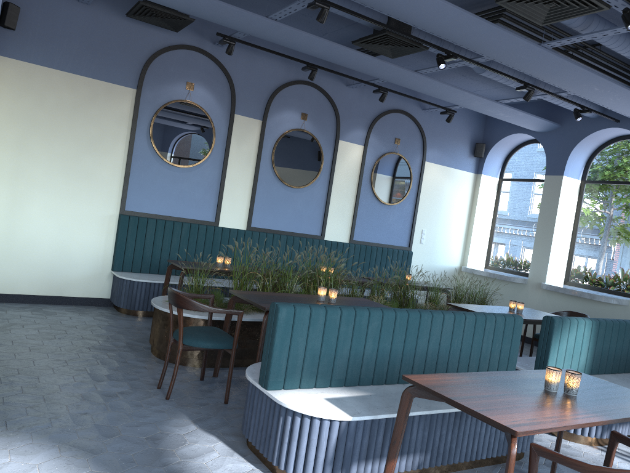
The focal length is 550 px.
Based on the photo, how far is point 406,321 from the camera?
3620mm

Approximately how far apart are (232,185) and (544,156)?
544 centimetres

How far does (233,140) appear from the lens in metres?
7.37

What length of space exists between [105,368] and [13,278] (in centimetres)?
250

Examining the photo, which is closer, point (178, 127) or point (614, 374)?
point (614, 374)

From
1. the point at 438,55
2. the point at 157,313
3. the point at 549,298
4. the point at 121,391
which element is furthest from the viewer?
the point at 549,298

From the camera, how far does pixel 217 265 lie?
616 cm

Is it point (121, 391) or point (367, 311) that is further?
point (121, 391)

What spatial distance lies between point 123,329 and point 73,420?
7.93 ft

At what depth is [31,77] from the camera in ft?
19.8

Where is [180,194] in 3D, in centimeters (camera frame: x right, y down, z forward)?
(-174, -55, 707)

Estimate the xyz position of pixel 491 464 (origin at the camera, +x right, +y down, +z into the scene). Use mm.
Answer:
(1191, 1535, 3674)

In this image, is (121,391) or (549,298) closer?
(121,391)

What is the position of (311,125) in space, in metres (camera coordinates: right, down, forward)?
(-0.06, -1.62, 7.97)

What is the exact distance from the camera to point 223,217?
24.3 feet

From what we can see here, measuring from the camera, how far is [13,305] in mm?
6057

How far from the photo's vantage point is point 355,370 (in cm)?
344

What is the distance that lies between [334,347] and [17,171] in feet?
15.1

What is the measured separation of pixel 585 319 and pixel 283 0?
468 cm

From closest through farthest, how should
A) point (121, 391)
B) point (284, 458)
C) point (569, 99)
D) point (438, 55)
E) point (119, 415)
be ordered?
point (284, 458), point (119, 415), point (121, 391), point (438, 55), point (569, 99)

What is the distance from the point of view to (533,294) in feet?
28.4

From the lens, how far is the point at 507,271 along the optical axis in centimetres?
969

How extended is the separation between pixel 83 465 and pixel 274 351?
115cm
